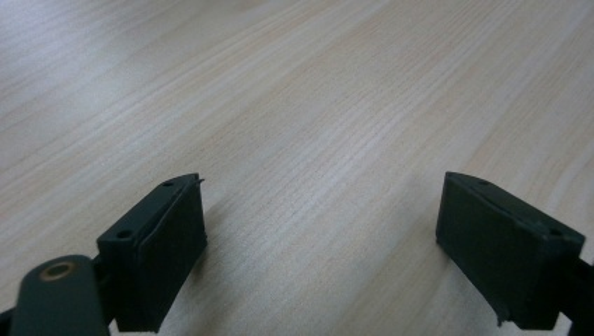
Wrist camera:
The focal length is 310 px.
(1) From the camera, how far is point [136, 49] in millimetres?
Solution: 147
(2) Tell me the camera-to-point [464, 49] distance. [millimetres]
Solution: 150
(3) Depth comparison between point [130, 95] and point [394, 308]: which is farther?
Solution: point [130, 95]
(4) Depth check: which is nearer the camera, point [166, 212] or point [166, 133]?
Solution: point [166, 212]
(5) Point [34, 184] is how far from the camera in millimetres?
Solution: 111
